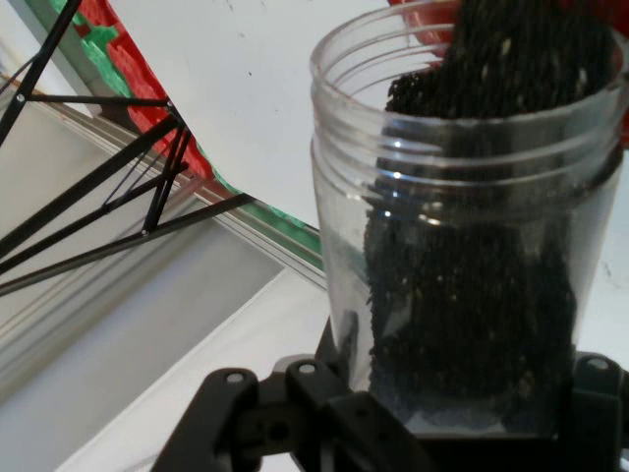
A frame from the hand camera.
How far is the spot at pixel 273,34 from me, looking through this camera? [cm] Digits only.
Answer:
42.4
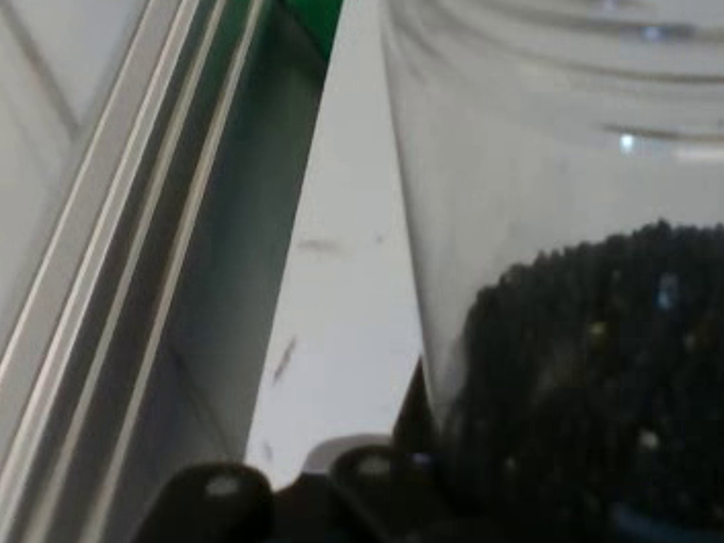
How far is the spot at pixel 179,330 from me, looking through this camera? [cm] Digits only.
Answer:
72.4
